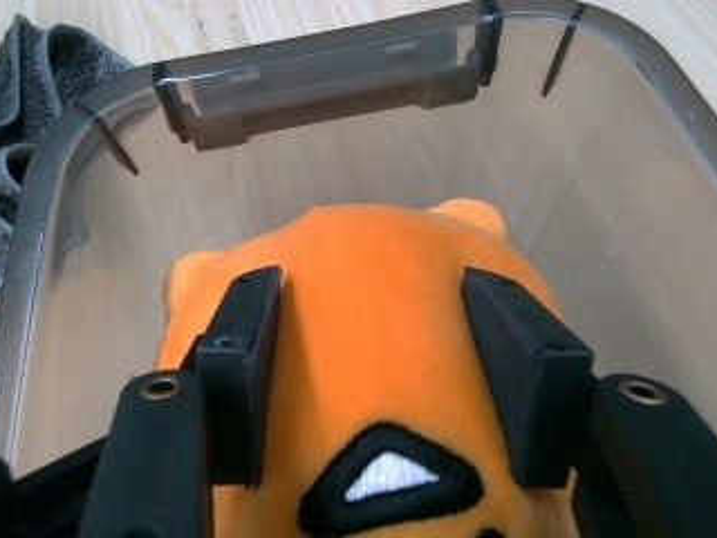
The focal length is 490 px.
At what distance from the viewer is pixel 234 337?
0.242 ft

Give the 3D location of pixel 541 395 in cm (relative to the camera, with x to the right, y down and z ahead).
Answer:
(2.7, 1.9, 7.4)

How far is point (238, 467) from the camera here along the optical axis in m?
0.075

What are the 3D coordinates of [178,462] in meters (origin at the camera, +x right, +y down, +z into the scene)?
(-0.020, 0.022, 0.054)

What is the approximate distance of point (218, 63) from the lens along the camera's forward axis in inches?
5.33

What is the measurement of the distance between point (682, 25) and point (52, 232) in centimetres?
36.9

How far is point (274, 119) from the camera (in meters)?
0.151

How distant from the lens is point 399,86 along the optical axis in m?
0.150

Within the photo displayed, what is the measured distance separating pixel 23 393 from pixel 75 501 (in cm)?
4.4

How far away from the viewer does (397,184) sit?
0.882ft

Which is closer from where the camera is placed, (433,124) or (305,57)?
(305,57)

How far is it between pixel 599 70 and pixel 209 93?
10.9 cm

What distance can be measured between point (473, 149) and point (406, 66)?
0.141 metres

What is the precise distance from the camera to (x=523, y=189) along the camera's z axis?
264mm

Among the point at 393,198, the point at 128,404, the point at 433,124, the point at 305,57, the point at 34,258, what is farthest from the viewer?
the point at 433,124

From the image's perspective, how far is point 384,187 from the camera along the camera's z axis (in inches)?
10.56

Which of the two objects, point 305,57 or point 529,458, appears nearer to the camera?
point 529,458

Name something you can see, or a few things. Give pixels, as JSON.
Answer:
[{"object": "toy", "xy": [375, 337]}]
